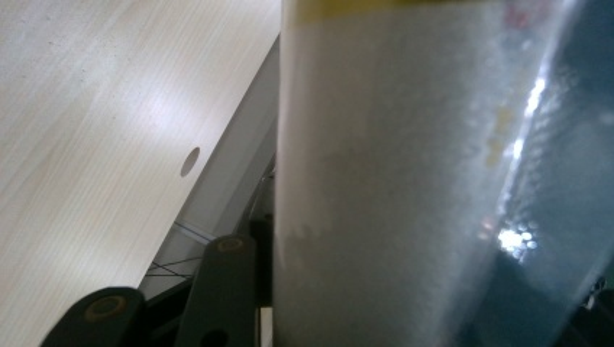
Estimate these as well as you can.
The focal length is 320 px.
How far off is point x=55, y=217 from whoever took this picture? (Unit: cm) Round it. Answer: 21 cm
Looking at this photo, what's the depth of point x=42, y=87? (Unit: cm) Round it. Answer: 15 cm
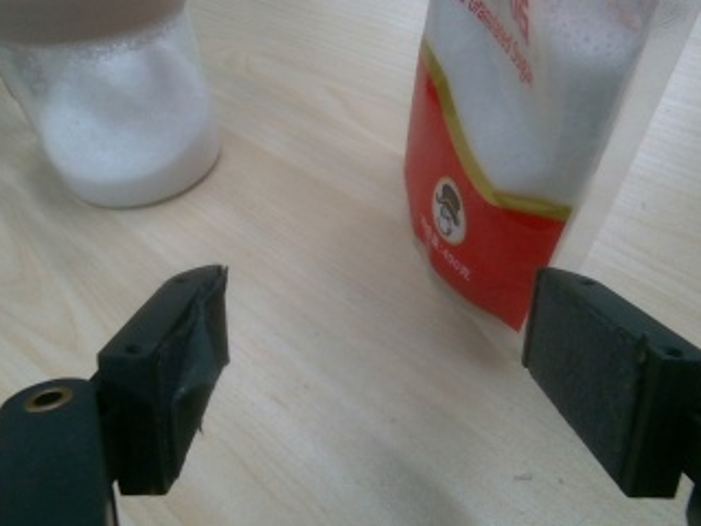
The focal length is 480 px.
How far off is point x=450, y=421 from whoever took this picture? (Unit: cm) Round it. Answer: 15 cm
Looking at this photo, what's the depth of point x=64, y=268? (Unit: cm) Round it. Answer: 19 cm
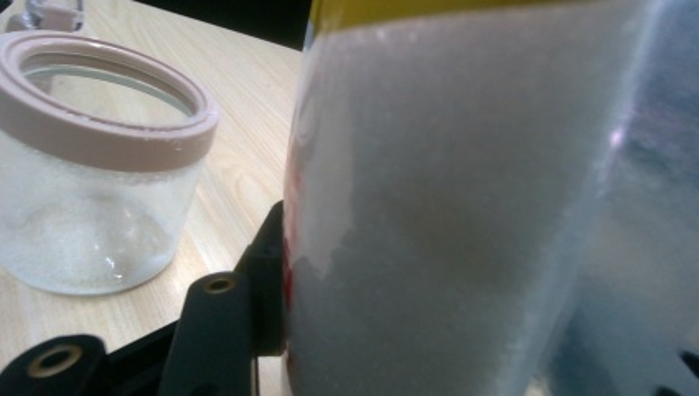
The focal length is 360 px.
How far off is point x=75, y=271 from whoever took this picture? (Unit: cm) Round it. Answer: 15 cm
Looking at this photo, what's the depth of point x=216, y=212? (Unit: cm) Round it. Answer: 24 cm
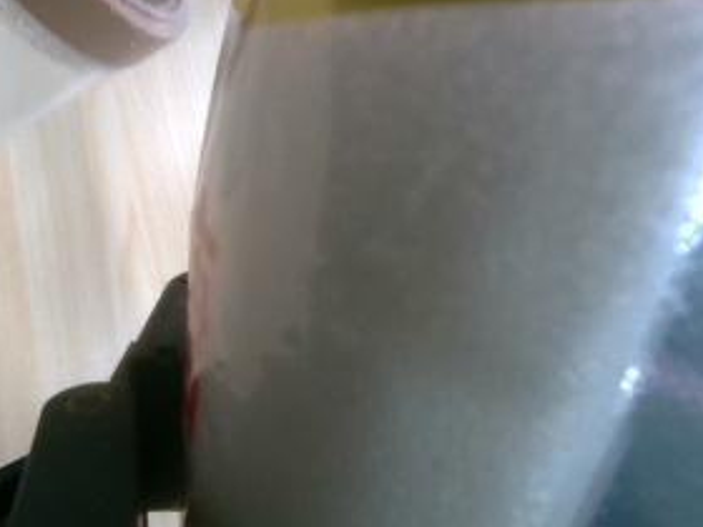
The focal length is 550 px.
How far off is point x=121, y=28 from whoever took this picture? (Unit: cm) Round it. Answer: 12 cm
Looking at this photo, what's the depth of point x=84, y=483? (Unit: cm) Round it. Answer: 6 cm
